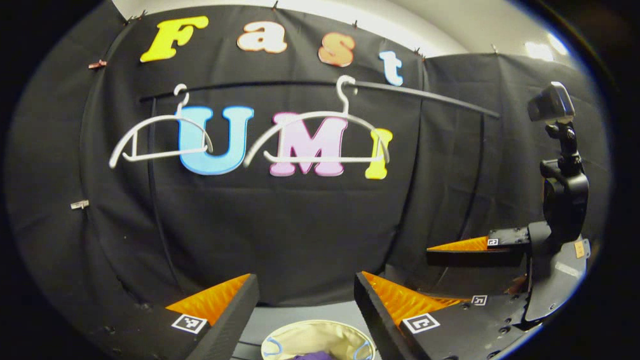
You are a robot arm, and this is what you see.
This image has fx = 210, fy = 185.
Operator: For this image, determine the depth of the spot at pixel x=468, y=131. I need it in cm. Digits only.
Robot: 86.0
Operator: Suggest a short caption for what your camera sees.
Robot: Empty hangers against a black curtain
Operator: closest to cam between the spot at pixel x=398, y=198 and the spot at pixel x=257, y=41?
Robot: spot at pixel x=257, y=41
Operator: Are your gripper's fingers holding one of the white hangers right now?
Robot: No, they're empty.
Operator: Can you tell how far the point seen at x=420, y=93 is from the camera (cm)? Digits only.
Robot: 34.2
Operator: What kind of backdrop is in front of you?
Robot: A black fabric curtain decorated with large colorful letters.
